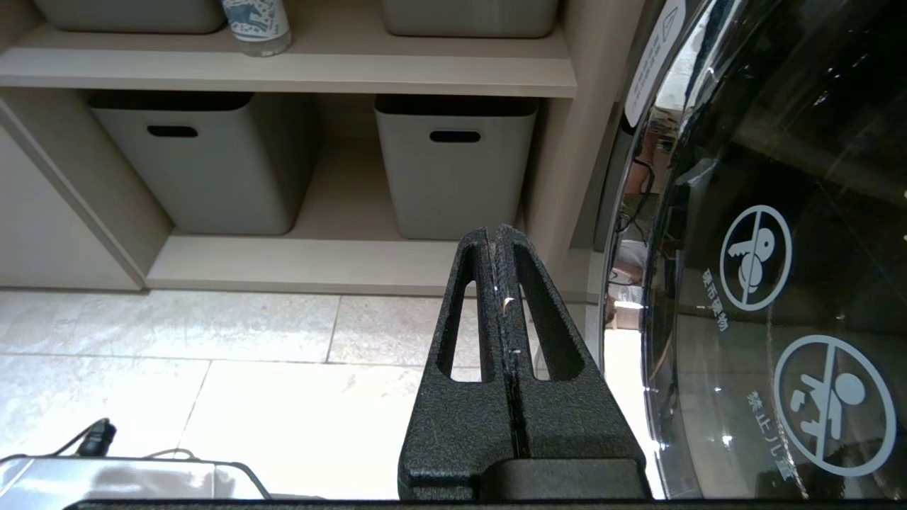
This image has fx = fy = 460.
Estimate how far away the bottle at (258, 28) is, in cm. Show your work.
Actual size ≈ 7.0 cm
Opposite edges: (230, 28), (289, 28)
Size in pixels = 289 - 230 = 59 px
Distance from the camera = focal length × actual size / size in pixels = 460 × 7.0 / 59 = 54.6 cm
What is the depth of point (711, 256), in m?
0.27
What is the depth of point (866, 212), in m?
0.17
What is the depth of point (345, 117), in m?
1.07
